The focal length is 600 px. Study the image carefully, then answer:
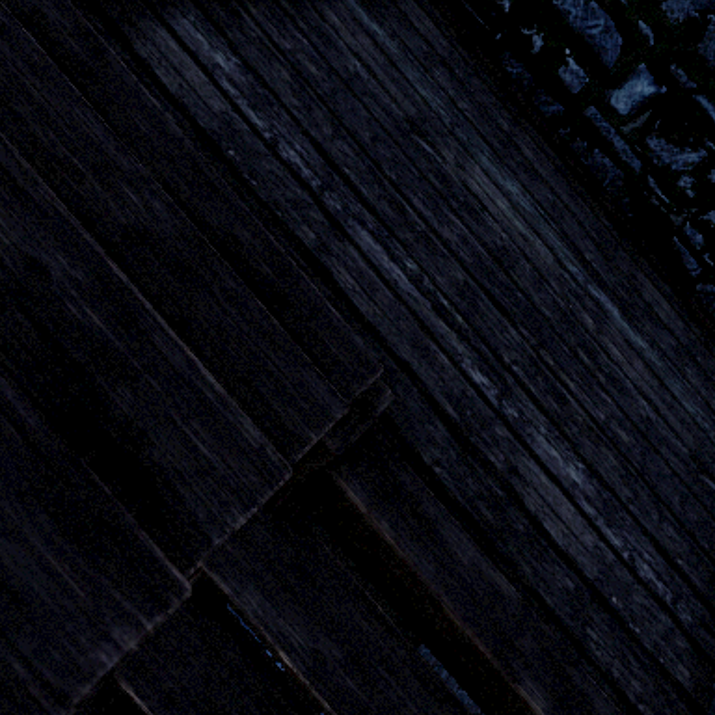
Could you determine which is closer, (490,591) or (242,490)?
(242,490)

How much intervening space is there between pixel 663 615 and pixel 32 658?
268 centimetres

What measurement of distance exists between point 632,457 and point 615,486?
25cm

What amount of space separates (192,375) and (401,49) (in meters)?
2.99

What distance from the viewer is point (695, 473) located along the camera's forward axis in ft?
10.5

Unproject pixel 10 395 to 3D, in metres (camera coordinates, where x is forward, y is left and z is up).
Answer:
(0.92, 0.48, -0.05)

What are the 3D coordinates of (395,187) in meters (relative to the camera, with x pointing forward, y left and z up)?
(2.98, -0.21, 0.88)

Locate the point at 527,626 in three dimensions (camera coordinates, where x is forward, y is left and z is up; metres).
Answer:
(2.23, -0.64, -0.98)

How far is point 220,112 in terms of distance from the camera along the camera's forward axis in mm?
2588

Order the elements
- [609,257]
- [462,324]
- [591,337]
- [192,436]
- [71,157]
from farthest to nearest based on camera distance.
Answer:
[609,257]
[591,337]
[462,324]
[71,157]
[192,436]

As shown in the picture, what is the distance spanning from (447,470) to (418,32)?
2864 millimetres

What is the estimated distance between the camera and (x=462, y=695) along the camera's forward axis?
410 cm

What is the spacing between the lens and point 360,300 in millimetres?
2542

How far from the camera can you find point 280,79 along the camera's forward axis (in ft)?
9.37

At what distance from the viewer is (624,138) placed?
12.2 ft

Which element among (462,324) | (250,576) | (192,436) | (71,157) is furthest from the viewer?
(462,324)

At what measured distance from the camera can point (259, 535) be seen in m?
2.16

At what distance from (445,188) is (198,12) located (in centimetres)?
146

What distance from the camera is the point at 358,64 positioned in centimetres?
322

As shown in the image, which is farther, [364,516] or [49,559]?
[364,516]

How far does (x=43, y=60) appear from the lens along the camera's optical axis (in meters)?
1.66

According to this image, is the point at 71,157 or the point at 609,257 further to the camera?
the point at 609,257

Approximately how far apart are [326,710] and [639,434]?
205cm
